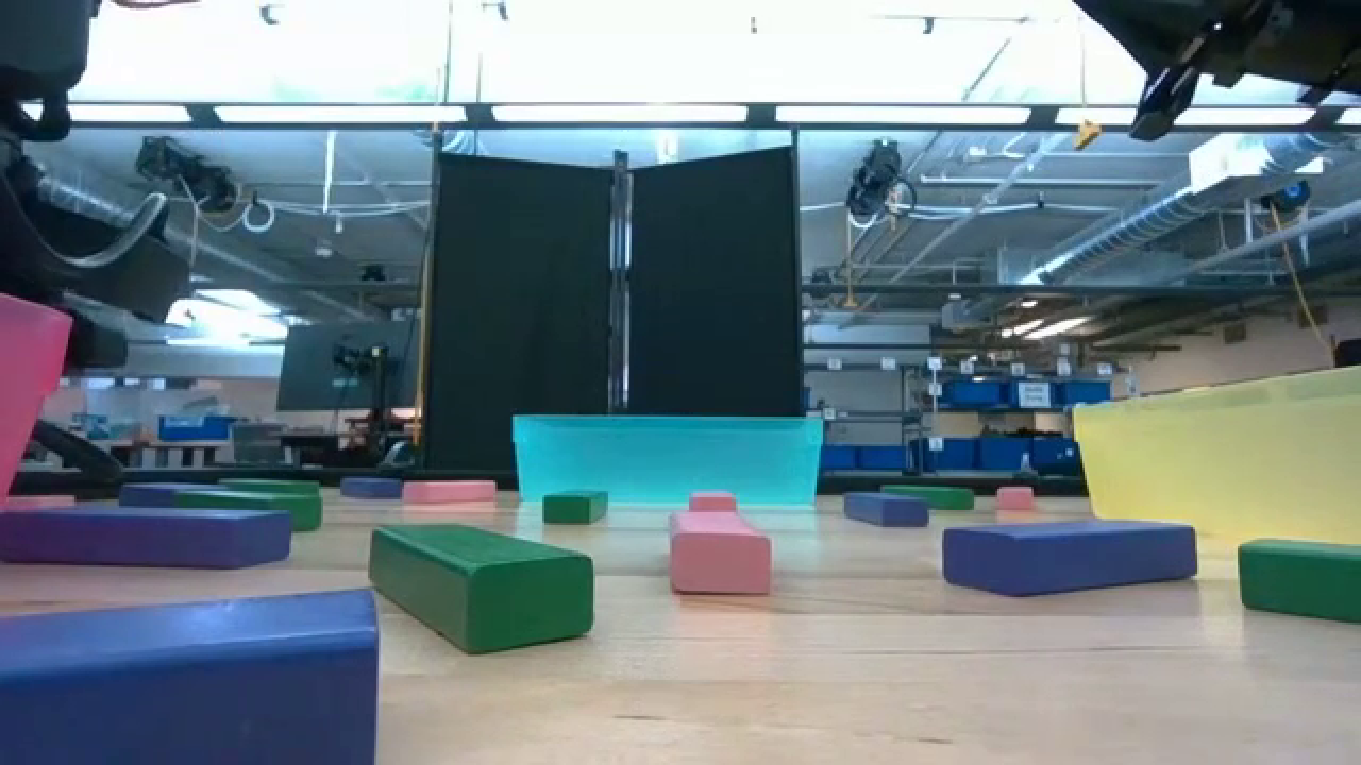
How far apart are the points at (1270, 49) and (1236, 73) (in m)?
0.021
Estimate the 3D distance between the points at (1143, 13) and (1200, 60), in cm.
5.2
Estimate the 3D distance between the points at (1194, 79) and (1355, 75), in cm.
8.1
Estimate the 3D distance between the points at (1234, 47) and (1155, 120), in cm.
5.2
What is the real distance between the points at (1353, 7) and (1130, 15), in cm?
9.3
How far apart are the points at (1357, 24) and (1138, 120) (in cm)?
10.7
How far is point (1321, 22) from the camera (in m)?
0.337
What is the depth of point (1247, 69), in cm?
36.7
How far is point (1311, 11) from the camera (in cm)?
33.6
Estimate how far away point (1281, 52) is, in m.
0.351
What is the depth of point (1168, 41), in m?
0.380
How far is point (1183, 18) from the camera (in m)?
0.353
